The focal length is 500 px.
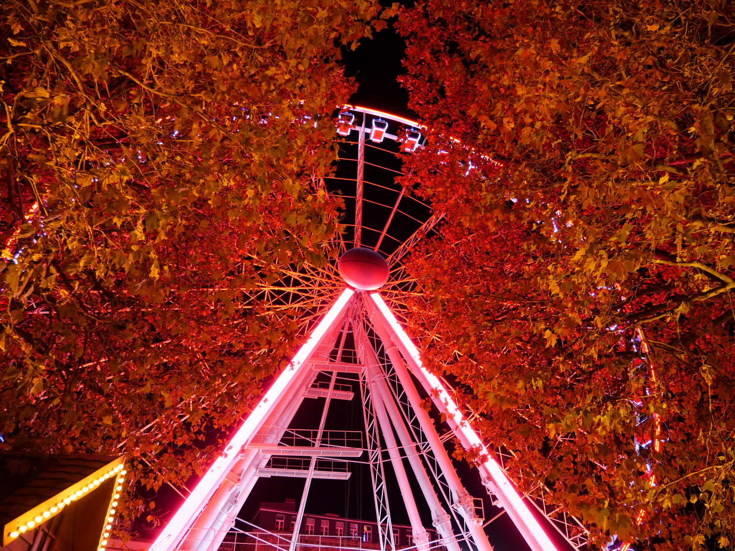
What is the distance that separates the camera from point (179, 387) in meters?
7.78

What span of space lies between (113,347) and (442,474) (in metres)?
7.69

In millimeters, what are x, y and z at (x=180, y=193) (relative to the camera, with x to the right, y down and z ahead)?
(-1770, -775, 4707)

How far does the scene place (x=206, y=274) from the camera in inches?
248

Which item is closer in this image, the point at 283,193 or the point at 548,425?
the point at 548,425

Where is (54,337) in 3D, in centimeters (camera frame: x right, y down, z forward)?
(-409, 81, 650)

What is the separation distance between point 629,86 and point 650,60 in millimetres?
311

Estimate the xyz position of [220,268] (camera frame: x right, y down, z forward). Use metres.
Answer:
(-1.94, -0.10, 6.58)

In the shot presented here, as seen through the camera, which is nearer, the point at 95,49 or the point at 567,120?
the point at 95,49

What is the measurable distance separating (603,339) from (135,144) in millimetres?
5390

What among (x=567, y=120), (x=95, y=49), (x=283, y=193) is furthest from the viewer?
(x=283, y=193)

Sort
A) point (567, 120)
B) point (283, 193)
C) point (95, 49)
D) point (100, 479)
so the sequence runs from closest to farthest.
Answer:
1. point (95, 49)
2. point (100, 479)
3. point (567, 120)
4. point (283, 193)

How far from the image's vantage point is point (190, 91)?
5363mm

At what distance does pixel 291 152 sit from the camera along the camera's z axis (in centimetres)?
547

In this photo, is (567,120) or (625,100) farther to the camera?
(567,120)

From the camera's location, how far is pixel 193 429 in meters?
8.41

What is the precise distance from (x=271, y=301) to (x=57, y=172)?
6.98m

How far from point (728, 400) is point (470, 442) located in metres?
5.12

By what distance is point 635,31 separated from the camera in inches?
195

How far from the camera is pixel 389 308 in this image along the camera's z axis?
1313 cm

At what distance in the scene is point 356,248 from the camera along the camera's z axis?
1333 centimetres

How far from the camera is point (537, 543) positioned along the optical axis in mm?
8031

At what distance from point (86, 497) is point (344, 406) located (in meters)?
26.9
